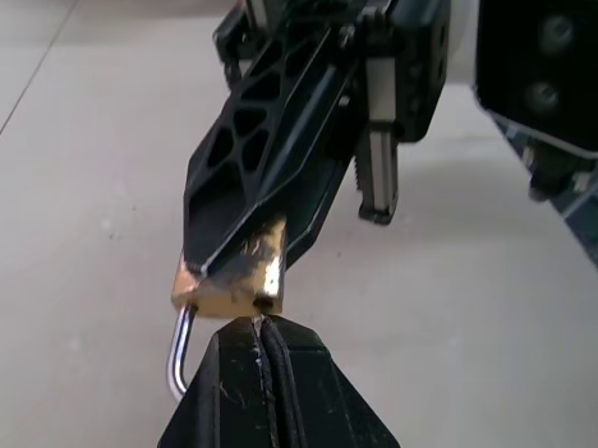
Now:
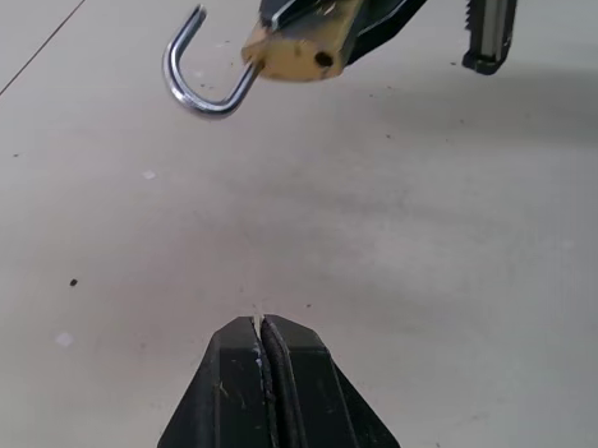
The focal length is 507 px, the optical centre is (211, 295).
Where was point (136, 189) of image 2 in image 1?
[66, 365]
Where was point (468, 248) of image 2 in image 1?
[379, 368]
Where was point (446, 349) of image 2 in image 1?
out of view
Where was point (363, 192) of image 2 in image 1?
hidden
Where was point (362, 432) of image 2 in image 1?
on the gripper
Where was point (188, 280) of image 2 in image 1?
out of view
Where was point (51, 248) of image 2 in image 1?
out of view
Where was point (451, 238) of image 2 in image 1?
[363, 360]
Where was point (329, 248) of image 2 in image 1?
hidden
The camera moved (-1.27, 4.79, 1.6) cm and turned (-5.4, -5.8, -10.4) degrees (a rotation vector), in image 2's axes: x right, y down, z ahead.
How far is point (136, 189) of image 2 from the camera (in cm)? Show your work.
Match in image 1: (66, 365)
Lens distortion: small
With the camera's turn undone = (66, 365) rotated by (5.4, 5.8, 10.4) degrees = (115, 294)
Parallax in y = 294 - 189 = 105 px
Pixels from centre = 294 - 295 = -1 px
Depth = (focal length * move down - pixels from centre * move ahead) / parallax = (507 * 4.79 - (-1) * 1.6) / 105 = (2428.53 - (-1.6)) / 105 = 2430.13 / 105 = 23.1 cm
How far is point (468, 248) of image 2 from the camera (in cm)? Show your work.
Match in image 1: (379, 368)
Lens distortion: small
With the camera's turn undone = (379, 368) rotated by (5.4, 5.8, 10.4) degrees = (423, 356)
Parallax in y = 356 - 248 = 108 px
Pixels from centre = 356 - 295 = 61 px
Depth = (focal length * move down - pixels from centre * move ahead) / parallax = (507 * 4.79 - 61 * 1.6) / 108 = (2428.53 - 97.6) / 108 = 2330.93 / 108 = 21.6 cm
